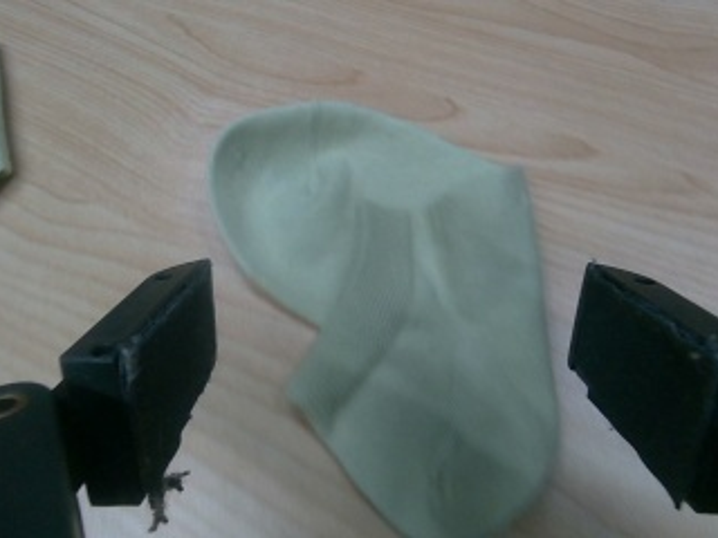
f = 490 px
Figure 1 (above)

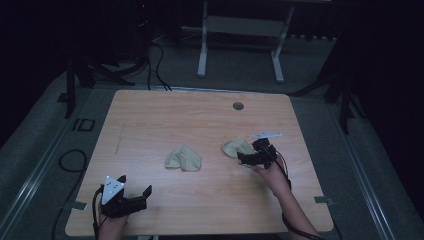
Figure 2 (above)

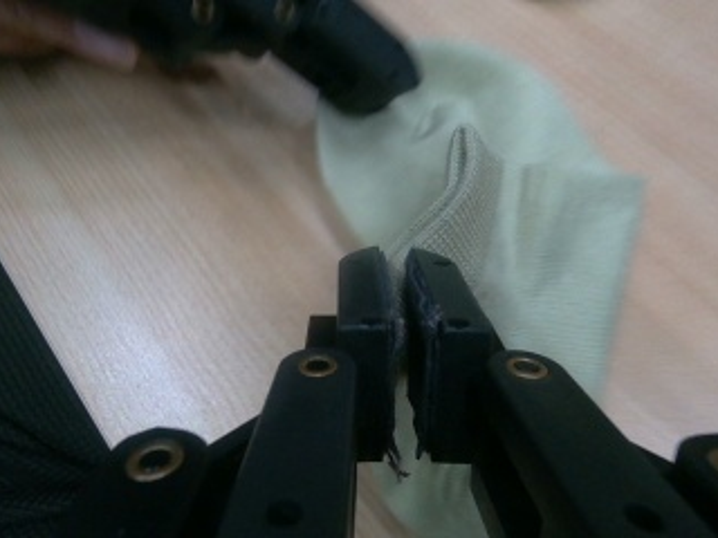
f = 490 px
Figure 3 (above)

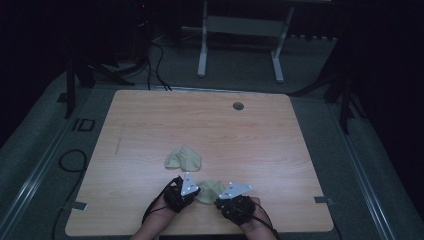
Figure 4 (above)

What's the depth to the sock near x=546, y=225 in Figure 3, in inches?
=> about 5.0 inches
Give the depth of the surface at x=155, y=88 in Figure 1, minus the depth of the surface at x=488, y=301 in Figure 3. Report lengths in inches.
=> 3.4 inches
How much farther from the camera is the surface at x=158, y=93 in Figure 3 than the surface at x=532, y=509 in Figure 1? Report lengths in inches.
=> 1.6 inches
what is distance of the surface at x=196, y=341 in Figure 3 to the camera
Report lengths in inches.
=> about 5.4 inches
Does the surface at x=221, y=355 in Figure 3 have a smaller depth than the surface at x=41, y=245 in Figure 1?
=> yes
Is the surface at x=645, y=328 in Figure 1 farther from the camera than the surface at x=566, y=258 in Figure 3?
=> no
